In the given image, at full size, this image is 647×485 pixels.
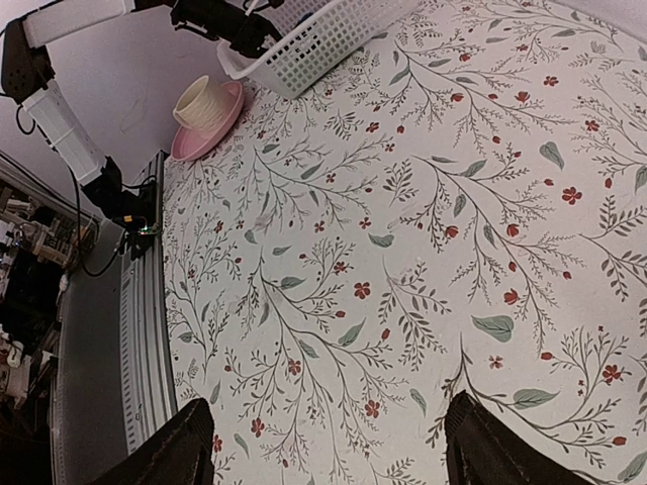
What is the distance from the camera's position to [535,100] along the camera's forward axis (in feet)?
0.93

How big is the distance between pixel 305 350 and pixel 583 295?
0.786ft

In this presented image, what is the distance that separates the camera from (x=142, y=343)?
1.518 ft

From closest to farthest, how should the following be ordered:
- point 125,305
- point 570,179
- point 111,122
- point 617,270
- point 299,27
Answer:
point 617,270 → point 570,179 → point 299,27 → point 125,305 → point 111,122

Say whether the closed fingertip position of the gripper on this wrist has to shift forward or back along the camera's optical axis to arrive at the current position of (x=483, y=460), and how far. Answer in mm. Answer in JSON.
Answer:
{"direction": "back", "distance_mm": 25}

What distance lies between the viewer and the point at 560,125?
25.7 centimetres

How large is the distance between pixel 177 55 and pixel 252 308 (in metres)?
0.60

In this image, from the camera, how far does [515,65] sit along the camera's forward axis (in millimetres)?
312

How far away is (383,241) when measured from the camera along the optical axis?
313 millimetres

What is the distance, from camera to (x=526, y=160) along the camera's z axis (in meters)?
0.27

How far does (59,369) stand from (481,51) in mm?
1063

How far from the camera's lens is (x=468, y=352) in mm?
231

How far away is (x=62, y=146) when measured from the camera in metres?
0.45

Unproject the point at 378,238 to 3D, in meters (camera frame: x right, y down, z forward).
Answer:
(0.050, -0.001, 0.319)

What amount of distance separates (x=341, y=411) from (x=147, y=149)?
2.516 feet

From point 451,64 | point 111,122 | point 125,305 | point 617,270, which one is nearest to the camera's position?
point 617,270

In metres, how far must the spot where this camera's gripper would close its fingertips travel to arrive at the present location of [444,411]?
0.17

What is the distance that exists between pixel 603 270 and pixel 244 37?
521 millimetres

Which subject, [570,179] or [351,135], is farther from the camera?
[351,135]

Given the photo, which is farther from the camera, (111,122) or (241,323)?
(111,122)

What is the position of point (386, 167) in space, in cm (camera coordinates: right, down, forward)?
(6.4, -7.6, 35.1)

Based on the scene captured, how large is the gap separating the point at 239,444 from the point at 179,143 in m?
0.59

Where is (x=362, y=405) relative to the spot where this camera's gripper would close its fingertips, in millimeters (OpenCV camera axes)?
(29, 81, 162)

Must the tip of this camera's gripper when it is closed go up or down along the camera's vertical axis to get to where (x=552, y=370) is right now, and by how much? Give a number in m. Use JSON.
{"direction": "down", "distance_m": 0.037}

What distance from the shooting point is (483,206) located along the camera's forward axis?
0.894ft

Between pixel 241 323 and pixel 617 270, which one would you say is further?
pixel 241 323

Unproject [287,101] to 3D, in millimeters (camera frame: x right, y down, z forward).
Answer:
(-61, -226, 529)
